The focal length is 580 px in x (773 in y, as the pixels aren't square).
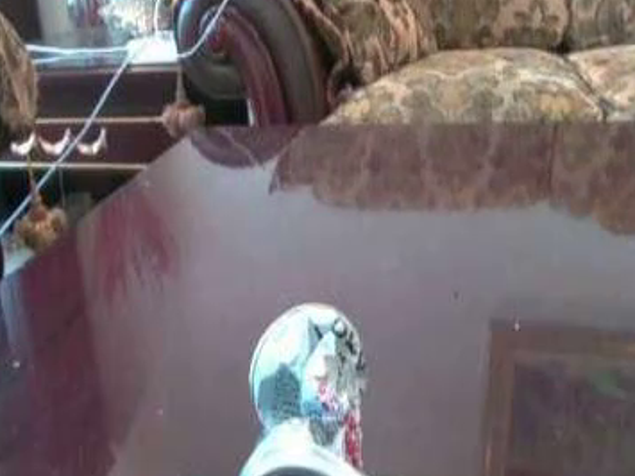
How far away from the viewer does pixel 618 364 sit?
0.34 meters

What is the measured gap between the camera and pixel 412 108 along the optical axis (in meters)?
1.21

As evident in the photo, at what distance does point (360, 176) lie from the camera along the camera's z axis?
2.135 feet

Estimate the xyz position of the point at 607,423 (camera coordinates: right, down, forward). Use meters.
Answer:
(0.141, 0.069, 0.294)

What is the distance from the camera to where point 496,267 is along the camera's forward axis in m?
0.45

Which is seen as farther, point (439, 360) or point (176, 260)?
point (176, 260)

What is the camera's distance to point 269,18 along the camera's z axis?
1252 mm

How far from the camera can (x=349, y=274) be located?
44.4 cm

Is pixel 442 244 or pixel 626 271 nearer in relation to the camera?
pixel 626 271

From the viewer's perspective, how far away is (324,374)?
0.22 meters

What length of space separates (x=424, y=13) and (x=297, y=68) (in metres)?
0.58

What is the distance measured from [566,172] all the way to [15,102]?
907 millimetres

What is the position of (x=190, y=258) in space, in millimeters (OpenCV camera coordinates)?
(-109, 13, 485)

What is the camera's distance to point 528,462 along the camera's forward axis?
271mm

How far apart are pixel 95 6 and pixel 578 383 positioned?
2.14 meters

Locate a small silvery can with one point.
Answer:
[306,433]

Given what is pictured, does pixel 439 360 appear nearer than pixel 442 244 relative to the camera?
Yes

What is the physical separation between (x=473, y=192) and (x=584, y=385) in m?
0.28
